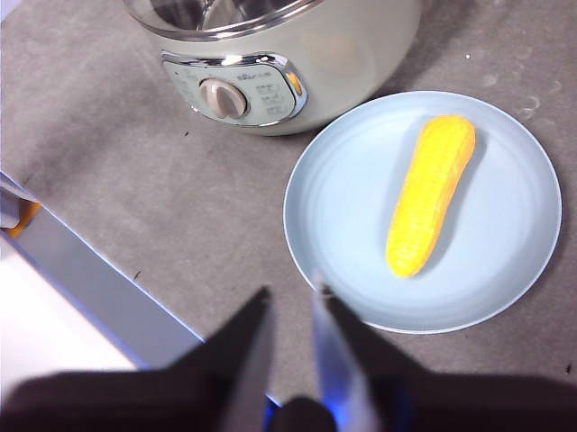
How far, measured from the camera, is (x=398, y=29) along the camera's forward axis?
0.327 m

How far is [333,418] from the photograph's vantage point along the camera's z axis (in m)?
0.098

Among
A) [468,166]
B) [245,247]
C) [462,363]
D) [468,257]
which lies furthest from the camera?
[245,247]

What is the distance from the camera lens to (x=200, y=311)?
0.346m

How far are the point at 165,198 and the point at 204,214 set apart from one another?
0.051 meters

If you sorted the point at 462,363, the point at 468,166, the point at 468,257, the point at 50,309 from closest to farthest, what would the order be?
the point at 462,363
the point at 468,257
the point at 468,166
the point at 50,309

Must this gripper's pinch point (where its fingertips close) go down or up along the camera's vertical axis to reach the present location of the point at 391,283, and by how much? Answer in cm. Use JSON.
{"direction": "down", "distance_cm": 2.6}

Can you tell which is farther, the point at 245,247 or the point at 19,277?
the point at 19,277

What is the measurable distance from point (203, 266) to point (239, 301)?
50 millimetres

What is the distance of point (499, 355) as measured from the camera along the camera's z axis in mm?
270

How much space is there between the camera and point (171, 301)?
358mm

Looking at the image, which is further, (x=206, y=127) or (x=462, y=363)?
(x=206, y=127)

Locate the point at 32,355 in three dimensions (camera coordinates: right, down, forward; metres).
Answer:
(-0.253, 0.135, 0.392)

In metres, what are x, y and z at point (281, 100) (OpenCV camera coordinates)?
(-0.011, -0.090, 0.320)

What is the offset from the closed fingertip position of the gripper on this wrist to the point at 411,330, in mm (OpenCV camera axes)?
(78, 52, 141)

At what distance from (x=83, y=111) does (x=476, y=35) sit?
1.476 ft

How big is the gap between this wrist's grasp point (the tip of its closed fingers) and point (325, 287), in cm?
17.8

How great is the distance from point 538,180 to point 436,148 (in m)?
0.076

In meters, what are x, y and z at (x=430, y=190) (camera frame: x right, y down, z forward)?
(0.096, -0.017, 0.289)

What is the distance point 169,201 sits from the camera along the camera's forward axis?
1.334 feet

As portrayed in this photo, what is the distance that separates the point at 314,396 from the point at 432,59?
0.314 metres

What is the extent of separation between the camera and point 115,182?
1.438 feet

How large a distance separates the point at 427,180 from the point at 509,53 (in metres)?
0.168

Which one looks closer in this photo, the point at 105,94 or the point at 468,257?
the point at 468,257

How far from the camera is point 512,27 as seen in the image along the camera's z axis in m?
0.373

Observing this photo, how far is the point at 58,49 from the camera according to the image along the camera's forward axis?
581 millimetres

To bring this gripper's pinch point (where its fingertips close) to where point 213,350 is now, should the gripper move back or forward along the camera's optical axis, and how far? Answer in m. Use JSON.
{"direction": "back", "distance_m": 0.048}
